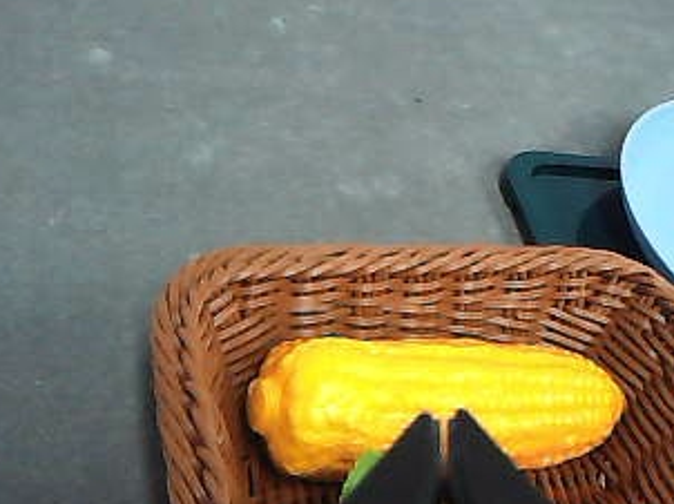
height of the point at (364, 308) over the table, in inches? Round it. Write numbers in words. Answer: two inches
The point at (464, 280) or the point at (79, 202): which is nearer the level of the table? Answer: the point at (79, 202)
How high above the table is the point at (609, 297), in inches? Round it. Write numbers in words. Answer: two inches
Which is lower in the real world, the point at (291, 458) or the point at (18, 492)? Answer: the point at (18, 492)
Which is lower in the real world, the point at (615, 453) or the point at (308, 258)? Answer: the point at (615, 453)
